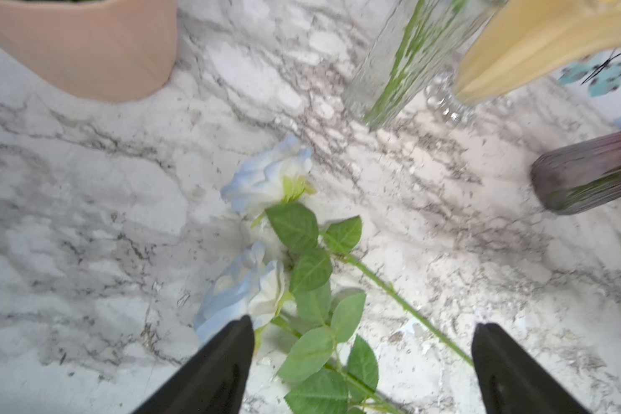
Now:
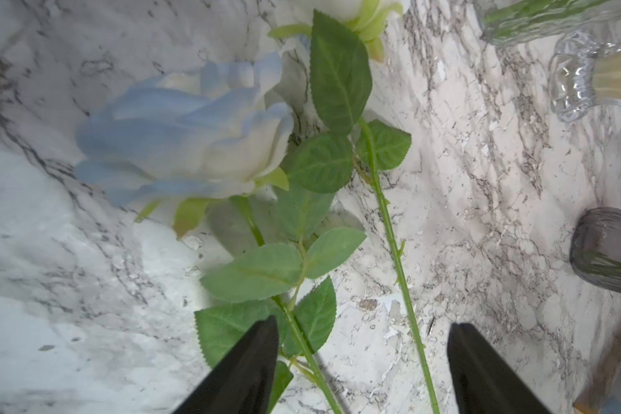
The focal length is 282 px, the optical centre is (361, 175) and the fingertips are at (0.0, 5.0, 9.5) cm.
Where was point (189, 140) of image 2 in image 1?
[240, 306]
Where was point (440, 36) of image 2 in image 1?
[343, 151]
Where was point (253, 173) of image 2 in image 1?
[275, 301]
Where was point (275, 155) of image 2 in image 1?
[281, 285]
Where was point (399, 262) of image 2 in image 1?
[400, 297]
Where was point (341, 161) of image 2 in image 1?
[321, 262]
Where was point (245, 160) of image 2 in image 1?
[267, 298]
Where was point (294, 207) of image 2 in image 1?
[308, 305]
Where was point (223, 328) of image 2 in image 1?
[305, 401]
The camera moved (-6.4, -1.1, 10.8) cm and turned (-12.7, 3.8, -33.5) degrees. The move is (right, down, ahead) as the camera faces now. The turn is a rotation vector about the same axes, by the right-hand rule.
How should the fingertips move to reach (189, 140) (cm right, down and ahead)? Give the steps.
Match in image 1: (240, 306)
Lens distortion: small, but non-square pixels can throw off triangulation
Estimated depth ≈ 8.9 cm
Right of the camera = (x - centre x) · depth / focal length = (189 - 361) · 8.9 / 282 = -5.4 cm
Down from the camera = (y - centre y) · depth / focal length = (140 - 175) · 8.9 / 282 = -1.1 cm
From the fingertips = (right, down, depth) - fingertips = (-5.4, -1.1, 8.9) - (0.0, 5.0, 9.5) = (-5.4, -6.1, -0.6) cm
Between the fingers? no
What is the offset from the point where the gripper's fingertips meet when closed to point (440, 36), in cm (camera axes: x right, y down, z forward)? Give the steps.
Match in image 1: (343, 151)
Lens distortion: small
With the camera's turn undone = (343, 151) rotated by (12.7, -3.8, 33.5) degrees = (359, 77)
Disparity in x = 359 - 440 = -81 px
Pixels from centre = 359 - 361 = -2 px
Depth = (focal length · move right - pixels from centre · move ahead) / disparity = (282 · (-6.4) - (-2) · 10.8) / (-81) = (-1804.8 - (-21.6)) / (-81) = -1783.2 / (-81) = 22.0 cm
Right of the camera ≈ 6.1 cm
Down from the camera ≈ -10.2 cm
From the fingertips = (right, down, depth) - fingertips = (6.1, -10.2, 22.0) - (0.0, 5.0, 9.5) = (6.1, -15.2, 12.5) cm
Between the fingers? no
